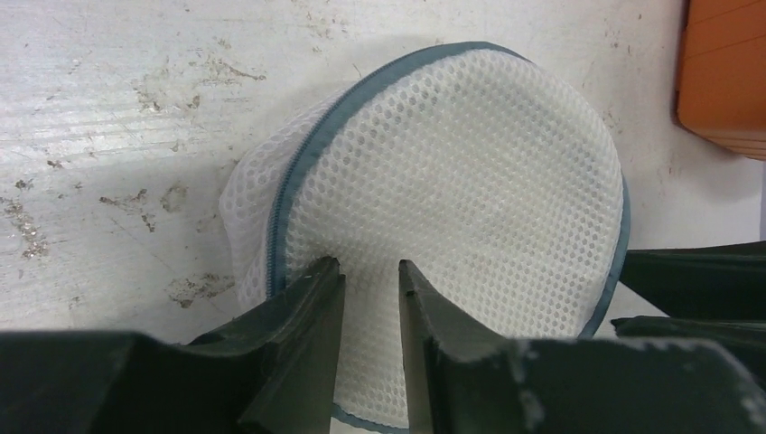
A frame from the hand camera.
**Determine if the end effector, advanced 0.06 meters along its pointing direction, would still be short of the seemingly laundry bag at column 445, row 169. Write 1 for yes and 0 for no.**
0

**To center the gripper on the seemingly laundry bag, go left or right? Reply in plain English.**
Right, judging by the image.

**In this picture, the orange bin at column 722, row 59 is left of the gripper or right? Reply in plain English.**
Easy: right.

